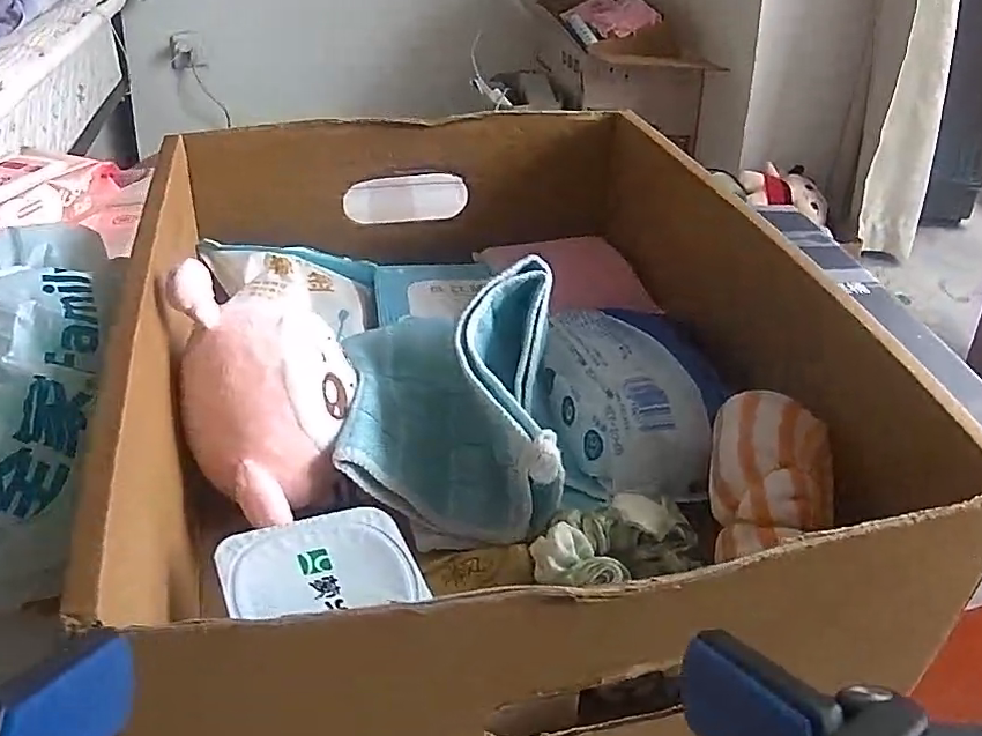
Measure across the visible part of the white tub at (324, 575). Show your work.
True size ≈ 6.5 cm
Edge pixels: (216, 573), (410, 552)
Apparent size = √((410 - 216)² + (573 - 552)²) = 195 px
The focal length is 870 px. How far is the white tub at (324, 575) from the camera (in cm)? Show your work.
Depth = focal length · true size / apparent size = 870 · 6.5 / 195 = 29.0 cm
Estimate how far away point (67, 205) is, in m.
0.648
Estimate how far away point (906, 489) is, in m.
0.282
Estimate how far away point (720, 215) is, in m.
0.407
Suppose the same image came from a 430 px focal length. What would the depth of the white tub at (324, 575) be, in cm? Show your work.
Depth = focal length · true size / apparent size = 430 · 6.5 / 195 = 14.3 cm
